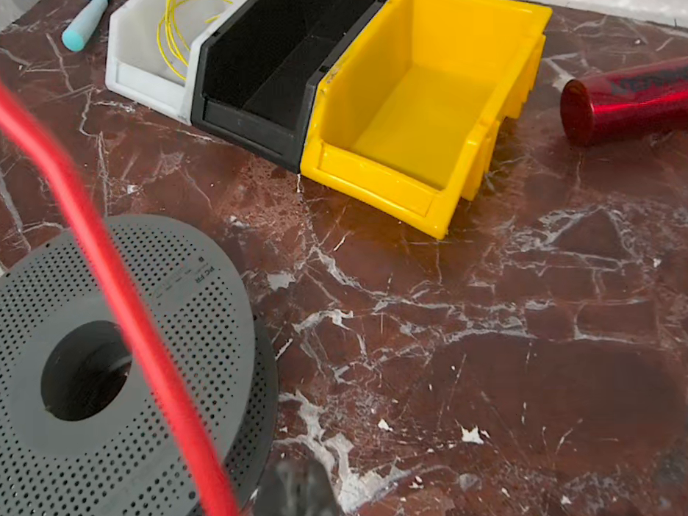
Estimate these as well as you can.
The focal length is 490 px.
1. How far off is point (111, 490) from whoever took this picture in m? Just the number.
0.246
2. how far is it point (570, 182) to point (435, 48)
(Unit: m) Just the number.
0.160
3. Report the depth value at point (570, 182). (Unit: m) Just the number.
0.390
4. Is point (435, 48) nearer the camera than point (591, 215), or is it the reverse?
point (591, 215)
5. Work out how far point (685, 152) is from the camera's viewpoint. (Unit: m) Just the number.
0.394
